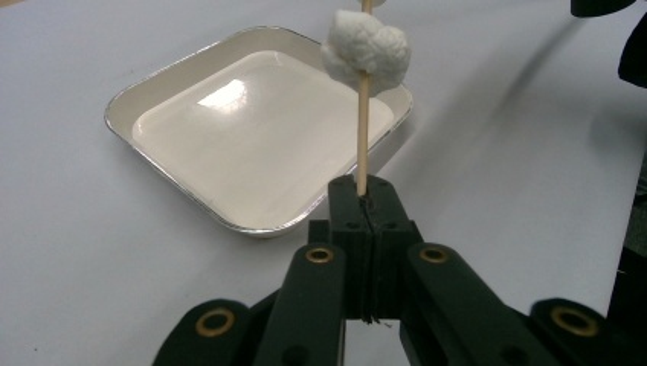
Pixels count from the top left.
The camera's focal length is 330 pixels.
Depth-wise, the shallow cream tray or the thin wooden skewer at x=362, y=75: which comes first?
That would be the thin wooden skewer.
gripper aperture needed for the white marshmallow at x=365, y=46 in cm?
It measures about 2.7 cm.
If you stretched a string from the white marshmallow at x=365, y=46 straight to the thin wooden skewer at x=362, y=75, how long would it be in cm?
Straight line: 1.4 cm.
